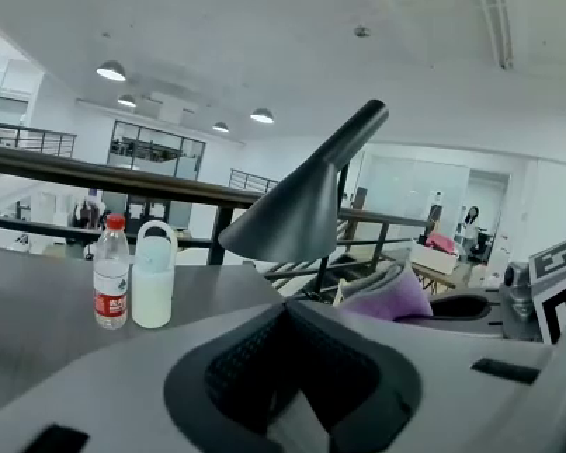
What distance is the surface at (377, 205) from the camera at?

5.04 m.

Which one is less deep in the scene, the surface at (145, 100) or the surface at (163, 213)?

The surface at (145, 100).

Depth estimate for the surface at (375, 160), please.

5.03 m.

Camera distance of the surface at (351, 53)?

2.78 m.

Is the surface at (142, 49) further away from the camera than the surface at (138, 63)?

Nope.

